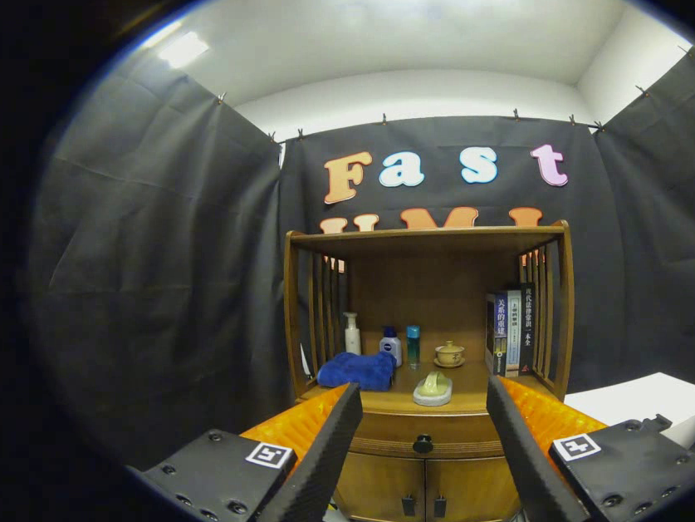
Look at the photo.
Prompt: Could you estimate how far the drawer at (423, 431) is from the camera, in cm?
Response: Around 41.7 cm.

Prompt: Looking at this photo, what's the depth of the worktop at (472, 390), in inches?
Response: Close to 20.0 in.

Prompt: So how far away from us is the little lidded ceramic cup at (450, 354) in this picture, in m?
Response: That's 0.685 m.

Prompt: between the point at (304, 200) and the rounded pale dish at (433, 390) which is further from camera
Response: I think the point at (304, 200).

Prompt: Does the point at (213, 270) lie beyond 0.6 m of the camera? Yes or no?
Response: Yes

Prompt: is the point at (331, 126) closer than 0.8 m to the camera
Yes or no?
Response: No

